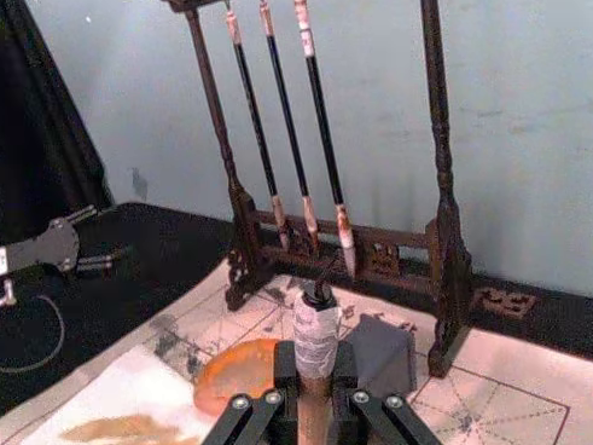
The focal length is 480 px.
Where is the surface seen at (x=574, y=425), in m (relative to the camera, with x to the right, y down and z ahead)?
(0.197, 0.143, 0.342)

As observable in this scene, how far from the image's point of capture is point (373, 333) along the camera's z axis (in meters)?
0.38

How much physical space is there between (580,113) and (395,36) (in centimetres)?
18.2

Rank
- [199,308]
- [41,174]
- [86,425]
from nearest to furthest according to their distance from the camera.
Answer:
[86,425] < [199,308] < [41,174]

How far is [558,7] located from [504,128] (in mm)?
110

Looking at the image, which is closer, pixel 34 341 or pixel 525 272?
pixel 525 272

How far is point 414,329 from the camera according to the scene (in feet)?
1.53

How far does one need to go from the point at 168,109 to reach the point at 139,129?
0.12m

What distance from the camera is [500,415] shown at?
1.186ft

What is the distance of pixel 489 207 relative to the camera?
1.598 feet

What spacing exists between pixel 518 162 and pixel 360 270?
0.594ft

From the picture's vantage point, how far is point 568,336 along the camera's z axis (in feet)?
1.36

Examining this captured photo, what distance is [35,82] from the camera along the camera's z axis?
38.40 inches

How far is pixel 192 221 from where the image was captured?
86.3 centimetres

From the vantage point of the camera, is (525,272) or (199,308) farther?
(199,308)

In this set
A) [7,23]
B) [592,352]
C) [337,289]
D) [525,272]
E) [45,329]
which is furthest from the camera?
[7,23]

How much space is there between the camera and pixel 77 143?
3.404 ft

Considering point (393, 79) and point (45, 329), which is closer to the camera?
point (393, 79)

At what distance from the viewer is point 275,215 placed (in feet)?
1.65

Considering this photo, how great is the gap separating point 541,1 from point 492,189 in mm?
177

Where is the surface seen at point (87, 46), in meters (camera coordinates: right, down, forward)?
(-0.393, -0.330, 0.872)

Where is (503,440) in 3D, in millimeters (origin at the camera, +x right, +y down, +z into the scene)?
(147, 155, 343)
